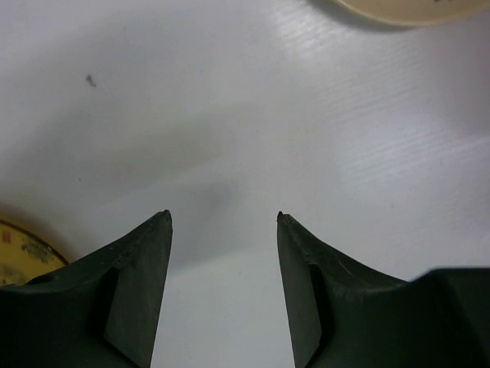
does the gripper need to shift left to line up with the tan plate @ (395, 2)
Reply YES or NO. NO.
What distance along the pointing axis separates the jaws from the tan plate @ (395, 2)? Approximately 8.5 cm.
